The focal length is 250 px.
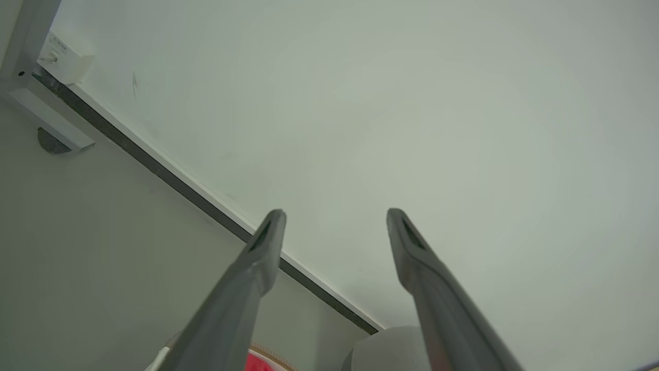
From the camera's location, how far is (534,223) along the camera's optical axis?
73.9 centimetres

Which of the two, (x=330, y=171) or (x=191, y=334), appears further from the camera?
(x=330, y=171)

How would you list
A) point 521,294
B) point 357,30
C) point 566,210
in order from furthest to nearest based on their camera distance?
point 521,294
point 566,210
point 357,30

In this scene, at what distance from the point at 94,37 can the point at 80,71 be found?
86mm

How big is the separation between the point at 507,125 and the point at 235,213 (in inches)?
30.36

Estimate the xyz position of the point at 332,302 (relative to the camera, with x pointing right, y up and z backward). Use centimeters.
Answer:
(0.7, -39.3, -92.8)

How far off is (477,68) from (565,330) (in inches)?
45.09

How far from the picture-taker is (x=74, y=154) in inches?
21.63

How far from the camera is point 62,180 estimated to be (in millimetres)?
501

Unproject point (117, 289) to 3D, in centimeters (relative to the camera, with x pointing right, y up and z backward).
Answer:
(-41.5, -18.1, -47.0)

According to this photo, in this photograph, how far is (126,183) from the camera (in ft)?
2.004

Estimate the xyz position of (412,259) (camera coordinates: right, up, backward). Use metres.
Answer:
(0.026, -0.020, -0.079)

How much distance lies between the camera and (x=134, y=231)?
0.562 m

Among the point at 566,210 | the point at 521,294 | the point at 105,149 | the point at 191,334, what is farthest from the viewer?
the point at 521,294

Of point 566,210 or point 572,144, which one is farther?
point 566,210

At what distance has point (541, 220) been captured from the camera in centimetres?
73.4

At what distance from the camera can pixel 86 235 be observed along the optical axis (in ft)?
1.581

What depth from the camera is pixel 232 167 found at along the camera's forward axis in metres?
0.685

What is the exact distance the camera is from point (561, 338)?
3.313 feet

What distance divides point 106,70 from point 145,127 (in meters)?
0.149

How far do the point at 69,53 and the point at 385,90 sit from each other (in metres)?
0.708

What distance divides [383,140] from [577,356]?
1397 millimetres
